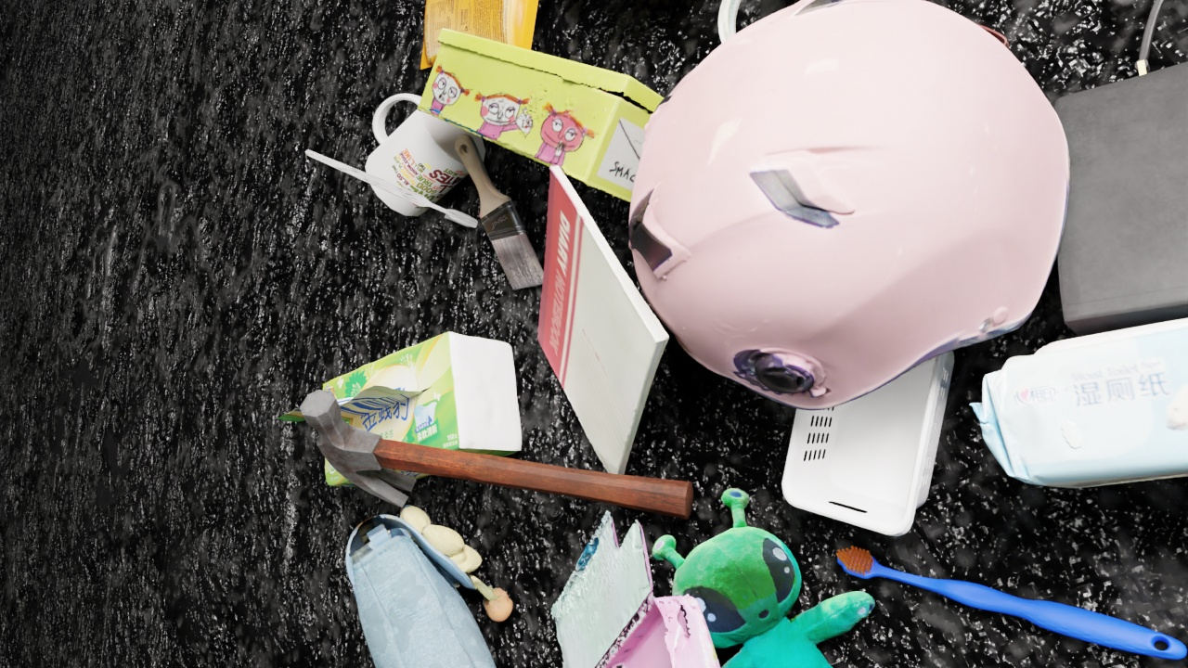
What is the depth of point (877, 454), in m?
0.491
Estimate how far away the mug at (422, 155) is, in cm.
81.6
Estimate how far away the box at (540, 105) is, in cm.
67.6
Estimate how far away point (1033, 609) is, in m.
0.470
